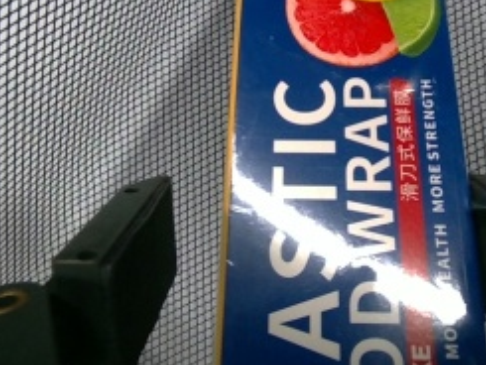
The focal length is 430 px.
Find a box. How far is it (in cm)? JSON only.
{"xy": [354, 334], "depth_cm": 7.3}
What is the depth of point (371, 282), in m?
0.075
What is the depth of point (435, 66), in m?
0.087
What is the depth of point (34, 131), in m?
0.223
